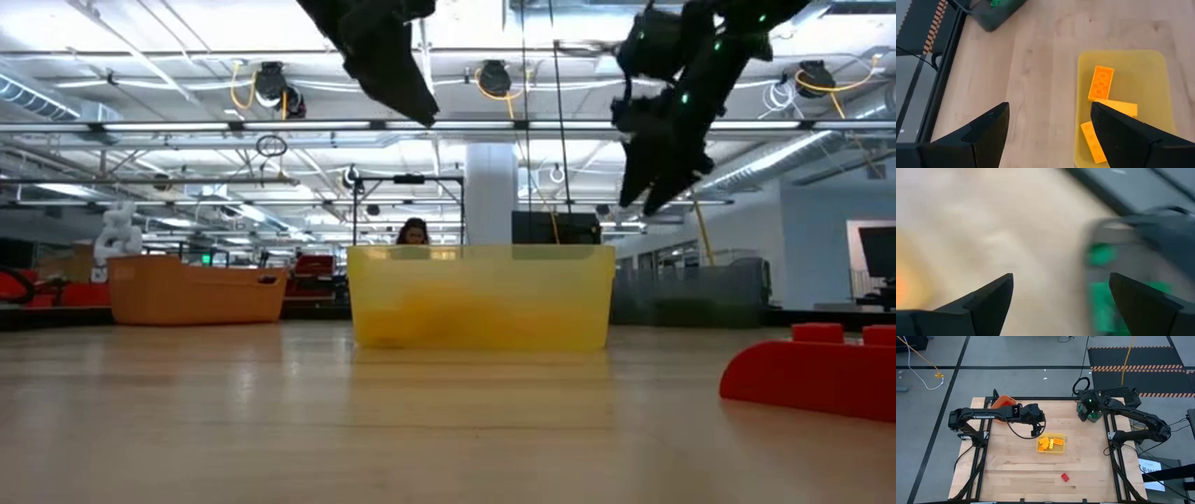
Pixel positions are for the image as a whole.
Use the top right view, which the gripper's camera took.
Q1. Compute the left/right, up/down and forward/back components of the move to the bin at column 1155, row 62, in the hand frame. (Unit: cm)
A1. 17.7 to the right; 0.1 up; 15.3 forward

